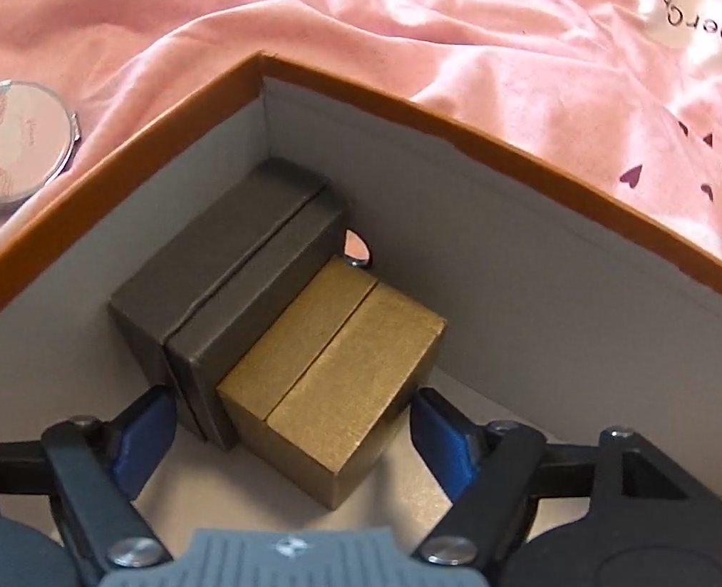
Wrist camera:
Seen from the camera, the surface at (654, 404) lies at a depth of 6.1 in.
Seen from the camera, the surface at (407, 41) lies at a depth of 10.7 in.
Seen from the camera, the surface at (523, 247) lies at a depth of 5.7 in.
Seen from the camera, the surface at (657, 38) lies at a depth of 14.6 in.
Seen from the camera, the surface at (92, 401) lies at a depth of 5.3 in.
Seen from the camera, the surface at (594, 9) lies at a depth of 14.3 in.
The surface at (719, 110) has a depth from the camera of 12.4 in.
